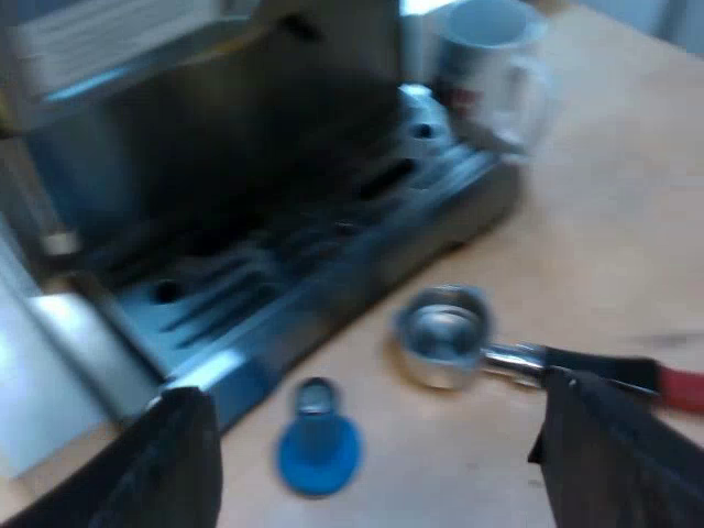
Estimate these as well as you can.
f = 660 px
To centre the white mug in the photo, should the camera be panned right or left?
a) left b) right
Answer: b
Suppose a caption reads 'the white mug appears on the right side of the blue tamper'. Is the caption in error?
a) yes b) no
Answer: b
